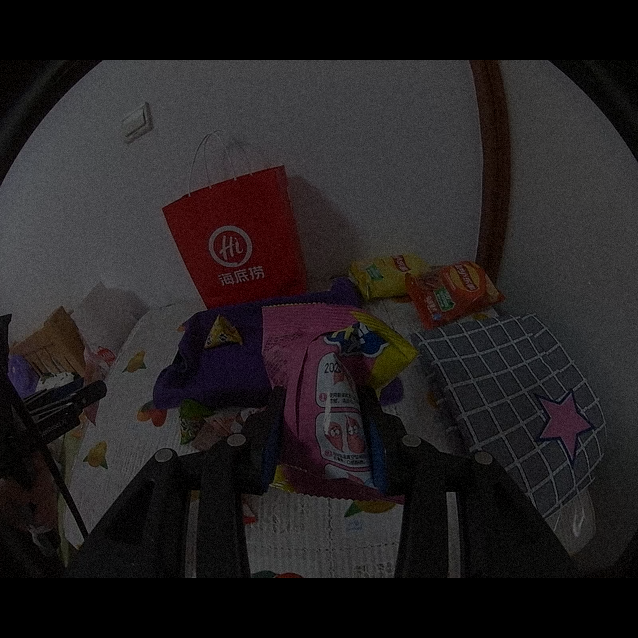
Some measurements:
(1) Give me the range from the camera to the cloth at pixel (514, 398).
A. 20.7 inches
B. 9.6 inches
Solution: B.
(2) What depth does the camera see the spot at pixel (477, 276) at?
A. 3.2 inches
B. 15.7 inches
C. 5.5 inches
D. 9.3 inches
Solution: B.
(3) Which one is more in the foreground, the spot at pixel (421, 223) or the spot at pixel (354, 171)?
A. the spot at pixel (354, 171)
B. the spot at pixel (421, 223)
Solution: A.
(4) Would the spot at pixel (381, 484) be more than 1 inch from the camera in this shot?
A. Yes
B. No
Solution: A.
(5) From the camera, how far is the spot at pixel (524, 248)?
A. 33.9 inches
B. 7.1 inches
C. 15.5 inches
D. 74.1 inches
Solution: C.
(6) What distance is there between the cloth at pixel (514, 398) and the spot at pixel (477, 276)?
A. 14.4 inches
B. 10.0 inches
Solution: B.
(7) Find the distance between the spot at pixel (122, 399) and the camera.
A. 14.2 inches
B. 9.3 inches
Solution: A.
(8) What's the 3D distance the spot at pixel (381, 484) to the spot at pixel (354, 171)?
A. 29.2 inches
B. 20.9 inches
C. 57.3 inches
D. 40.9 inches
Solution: B.
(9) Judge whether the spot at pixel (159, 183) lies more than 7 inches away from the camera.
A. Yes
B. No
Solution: A.
